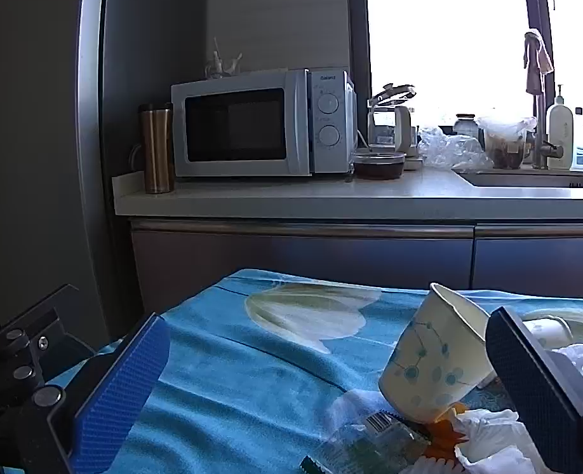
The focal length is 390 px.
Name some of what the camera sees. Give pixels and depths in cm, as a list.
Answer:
- teal-covered counter [228,403]: 29.5 cm

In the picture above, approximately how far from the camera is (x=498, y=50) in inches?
43.42

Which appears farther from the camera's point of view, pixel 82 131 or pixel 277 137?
pixel 277 137

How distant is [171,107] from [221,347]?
0.625m

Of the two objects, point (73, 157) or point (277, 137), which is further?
point (277, 137)

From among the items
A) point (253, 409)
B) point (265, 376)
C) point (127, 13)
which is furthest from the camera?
point (127, 13)

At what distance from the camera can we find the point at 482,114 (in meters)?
1.065

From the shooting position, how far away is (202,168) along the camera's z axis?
0.949 meters

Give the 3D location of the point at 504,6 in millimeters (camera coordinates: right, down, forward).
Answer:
(743, -811, 1049)

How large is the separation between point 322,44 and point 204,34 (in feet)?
1.360

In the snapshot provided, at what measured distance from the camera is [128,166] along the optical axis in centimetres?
87.2

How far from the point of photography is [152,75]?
0.925 meters

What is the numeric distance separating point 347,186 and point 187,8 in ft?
2.636

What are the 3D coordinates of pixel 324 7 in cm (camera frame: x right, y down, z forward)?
(9.7, -74.3, 111.2)

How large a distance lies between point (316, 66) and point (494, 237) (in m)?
0.820

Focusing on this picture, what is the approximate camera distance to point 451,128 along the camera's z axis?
1128 millimetres

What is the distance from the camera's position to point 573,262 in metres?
0.607

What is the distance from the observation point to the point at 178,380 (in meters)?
0.324
